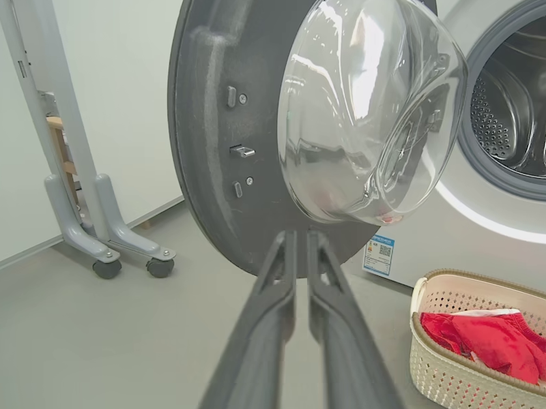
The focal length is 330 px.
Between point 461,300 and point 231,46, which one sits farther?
point 461,300

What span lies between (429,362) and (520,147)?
1.272ft

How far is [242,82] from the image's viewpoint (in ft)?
0.822

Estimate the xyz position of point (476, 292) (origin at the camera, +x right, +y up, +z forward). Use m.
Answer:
(0.398, -0.174, 0.608)

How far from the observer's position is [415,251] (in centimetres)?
68.2

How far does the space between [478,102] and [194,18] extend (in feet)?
1.710

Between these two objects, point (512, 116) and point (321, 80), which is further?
point (512, 116)

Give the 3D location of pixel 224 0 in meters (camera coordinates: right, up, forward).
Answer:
(-0.029, 0.124, 0.205)

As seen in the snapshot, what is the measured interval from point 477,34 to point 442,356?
0.500m

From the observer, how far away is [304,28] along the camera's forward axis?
0.256 metres

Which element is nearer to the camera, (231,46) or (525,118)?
(231,46)

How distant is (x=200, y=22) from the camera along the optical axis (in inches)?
8.13

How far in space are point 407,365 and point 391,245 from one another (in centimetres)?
25.0

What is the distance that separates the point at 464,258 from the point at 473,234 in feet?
0.190

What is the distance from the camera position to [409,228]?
66.9 centimetres

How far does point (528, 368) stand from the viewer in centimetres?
47.6

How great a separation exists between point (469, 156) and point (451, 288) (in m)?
0.258

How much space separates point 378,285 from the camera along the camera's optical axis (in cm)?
77.0

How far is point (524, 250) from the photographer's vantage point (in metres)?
0.576

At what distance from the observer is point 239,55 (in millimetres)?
236

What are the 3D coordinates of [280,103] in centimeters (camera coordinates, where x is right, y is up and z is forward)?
(0.8, 8.8, 29.0)
